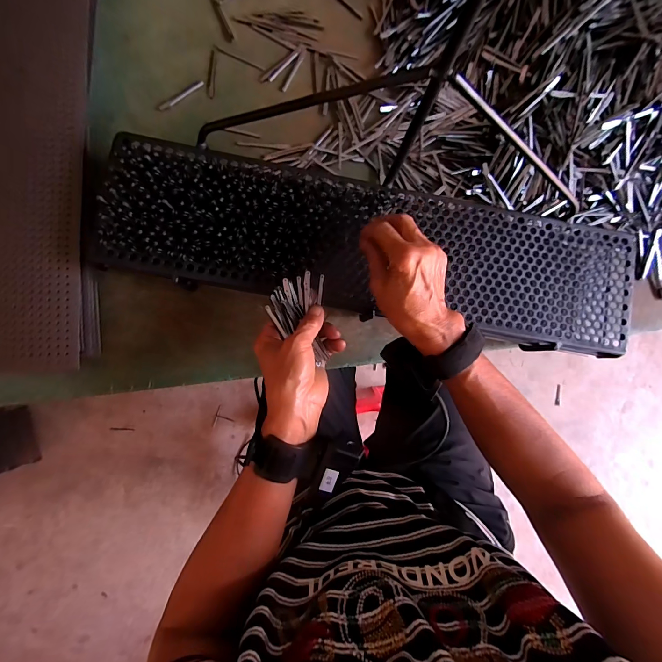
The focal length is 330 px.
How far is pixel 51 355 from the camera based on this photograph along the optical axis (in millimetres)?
375

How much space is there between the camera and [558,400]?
102.9cm

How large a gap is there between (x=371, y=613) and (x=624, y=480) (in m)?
1.24

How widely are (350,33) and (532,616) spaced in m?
0.64

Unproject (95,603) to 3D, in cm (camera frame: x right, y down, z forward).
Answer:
(-63.1, 73.0, 89.6)

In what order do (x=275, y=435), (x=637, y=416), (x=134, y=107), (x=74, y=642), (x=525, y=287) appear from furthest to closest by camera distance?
(x=637, y=416) → (x=74, y=642) → (x=134, y=107) → (x=525, y=287) → (x=275, y=435)

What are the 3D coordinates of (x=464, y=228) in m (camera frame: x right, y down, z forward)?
(0.152, -0.117, 0.382)

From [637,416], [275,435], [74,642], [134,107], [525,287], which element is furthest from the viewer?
[637,416]

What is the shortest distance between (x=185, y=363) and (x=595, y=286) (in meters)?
0.49

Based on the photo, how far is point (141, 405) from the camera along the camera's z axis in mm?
951

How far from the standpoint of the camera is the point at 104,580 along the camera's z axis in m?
0.91

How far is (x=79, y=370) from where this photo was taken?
38.3 cm

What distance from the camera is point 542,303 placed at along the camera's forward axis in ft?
1.25

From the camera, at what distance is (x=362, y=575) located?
0.847ft

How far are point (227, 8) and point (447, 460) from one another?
26.76 inches

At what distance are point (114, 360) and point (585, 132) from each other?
2.068ft

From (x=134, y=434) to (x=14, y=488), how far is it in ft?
1.02

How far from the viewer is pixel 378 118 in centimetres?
45.1

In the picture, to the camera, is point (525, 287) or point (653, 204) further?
point (653, 204)

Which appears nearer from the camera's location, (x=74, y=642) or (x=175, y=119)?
(x=175, y=119)

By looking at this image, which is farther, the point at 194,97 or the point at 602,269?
the point at 194,97

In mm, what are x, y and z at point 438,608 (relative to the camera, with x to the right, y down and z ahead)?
(77, 199, 240)

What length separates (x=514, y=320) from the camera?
1.239ft
